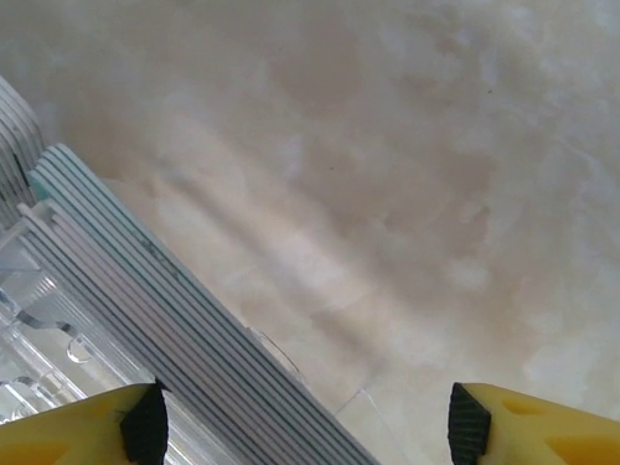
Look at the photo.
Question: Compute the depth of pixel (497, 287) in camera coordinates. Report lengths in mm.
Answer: 188 mm

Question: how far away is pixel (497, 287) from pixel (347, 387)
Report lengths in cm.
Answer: 7 cm

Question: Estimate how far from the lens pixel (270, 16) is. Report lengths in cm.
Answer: 18 cm

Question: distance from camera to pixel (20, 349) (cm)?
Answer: 18 cm

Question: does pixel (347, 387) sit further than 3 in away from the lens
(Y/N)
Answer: Y

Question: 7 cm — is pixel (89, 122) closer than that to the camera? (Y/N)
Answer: N

